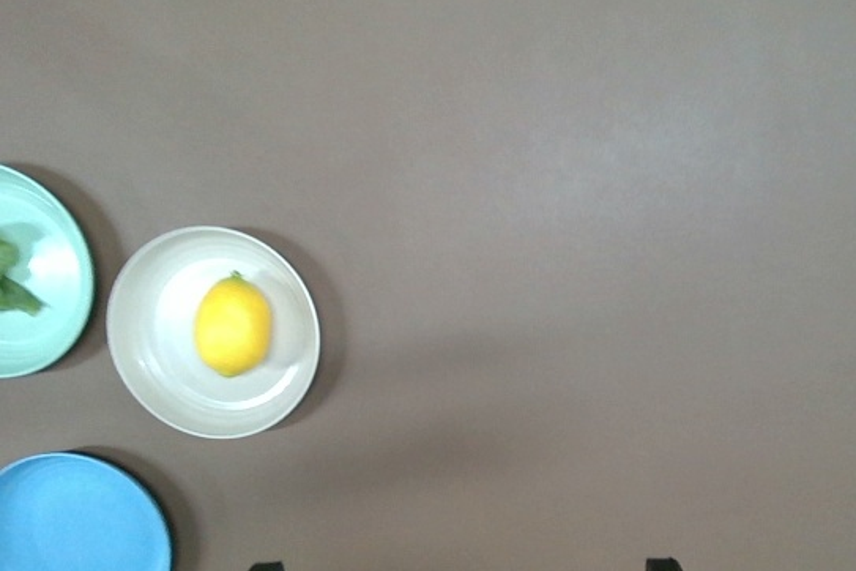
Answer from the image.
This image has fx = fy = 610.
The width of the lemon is 7 centimeters.
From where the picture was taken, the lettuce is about 57 centimeters away.
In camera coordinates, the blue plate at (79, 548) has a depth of 62 centimeters.
